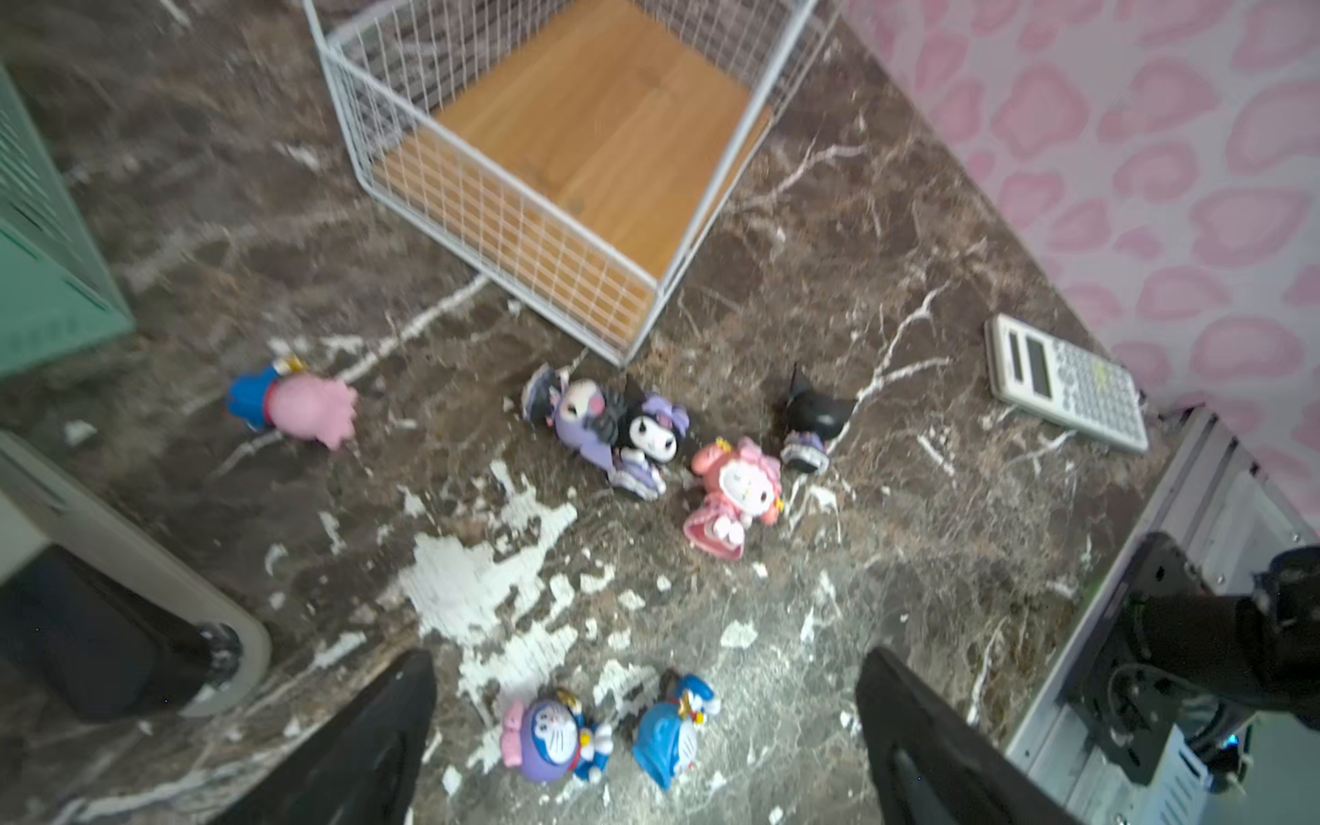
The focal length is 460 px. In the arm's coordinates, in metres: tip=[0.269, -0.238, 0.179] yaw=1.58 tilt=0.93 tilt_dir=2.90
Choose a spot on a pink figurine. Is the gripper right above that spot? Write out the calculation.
Pink figurine: at (740, 474)
Spot straight below the gripper: (541, 648)
Offset right in the image ≈ 0.097 m
Offset up in the image ≈ 0.083 m
Image right, in the arm's axes = (cos(yaw), sin(yaw)) = (cos(1.58), sin(1.58)) = (-0.009, 1.000)
Image up, in the arm's axes = (-sin(yaw), cos(yaw)) = (-1.000, -0.009)
Move = offset right * image right + offset up * image up = 0.097 * (-0.009, 1.000) + 0.083 * (-1.000, -0.009) = (-0.084, 0.096) m
Target = tip + move = (0.269, -0.238) + (-0.084, 0.096) = (0.185, -0.142) m
Distance to move = sqrt((-0.084)^2 + 0.096^2) = 0.128 m
Lined up (within 0.02 m)? 0.128 >= 0.02, so no
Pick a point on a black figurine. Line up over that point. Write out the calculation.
Black figurine: at (818, 416)
Spot straight below the gripper: (541, 648)
Offset right in the image ≈ 0.163 m
Offset up in the image ≈ 0.129 m
Image right, in the arm's axes = (cos(yaw), sin(yaw)) = (cos(1.58), sin(1.58)) = (-0.009, 1.000)
Image up, in the arm's axes = (-sin(yaw), cos(yaw)) = (-1.000, -0.009)
Move = offset right * image right + offset up * image up = 0.163 * (-0.009, 1.000) + 0.129 * (-1.000, -0.009) = (-0.130, 0.162) m
Target = tip + move = (0.269, -0.238) + (-0.130, 0.162) = (0.139, -0.076) m
Distance to move = sqrt((-0.130)^2 + 0.162^2) = 0.208 m
Lined up before the move (within 0.02 m)? 0.208 >= 0.02, so no
